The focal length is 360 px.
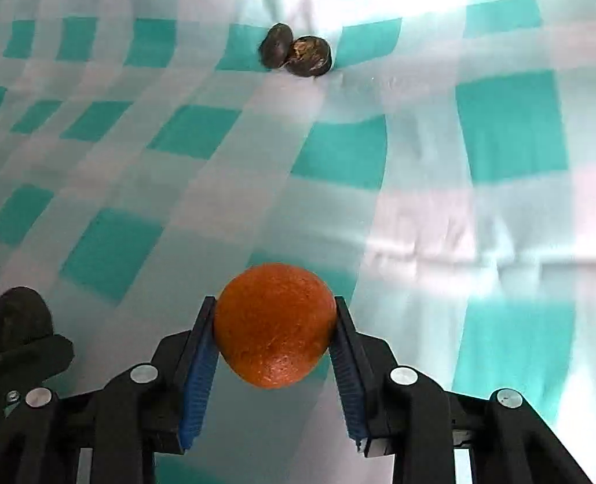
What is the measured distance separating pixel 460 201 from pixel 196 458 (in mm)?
177

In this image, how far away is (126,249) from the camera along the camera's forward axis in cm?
19.1

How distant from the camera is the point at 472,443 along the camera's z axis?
0.07m

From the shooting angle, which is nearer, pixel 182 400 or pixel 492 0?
pixel 182 400

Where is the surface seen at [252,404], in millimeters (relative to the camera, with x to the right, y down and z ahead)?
(-19, 71, 143)

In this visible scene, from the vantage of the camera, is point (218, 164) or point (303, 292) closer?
point (303, 292)

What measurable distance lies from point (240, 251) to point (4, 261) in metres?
0.18

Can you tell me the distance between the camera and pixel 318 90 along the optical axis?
25.6 cm

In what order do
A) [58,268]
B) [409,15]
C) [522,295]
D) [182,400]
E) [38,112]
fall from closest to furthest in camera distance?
[182,400]
[522,295]
[58,268]
[409,15]
[38,112]

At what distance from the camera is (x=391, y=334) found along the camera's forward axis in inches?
6.11

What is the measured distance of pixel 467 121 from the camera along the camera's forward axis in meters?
0.17

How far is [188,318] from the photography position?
6.56 inches

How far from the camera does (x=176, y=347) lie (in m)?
0.09

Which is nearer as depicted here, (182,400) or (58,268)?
(182,400)

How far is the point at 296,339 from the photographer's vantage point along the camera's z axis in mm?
93

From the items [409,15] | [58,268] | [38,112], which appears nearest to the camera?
[58,268]

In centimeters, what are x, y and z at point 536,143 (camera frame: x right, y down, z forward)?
(11.0, -4.3, 13.3)

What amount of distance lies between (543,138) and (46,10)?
509 millimetres

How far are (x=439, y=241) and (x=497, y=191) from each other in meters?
0.04

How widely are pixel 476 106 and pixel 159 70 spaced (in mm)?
286

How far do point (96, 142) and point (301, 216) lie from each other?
188 millimetres

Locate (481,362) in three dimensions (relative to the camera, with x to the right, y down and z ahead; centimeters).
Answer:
(8.4, 5.5, 14.1)

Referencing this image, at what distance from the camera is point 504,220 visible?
0.15 metres
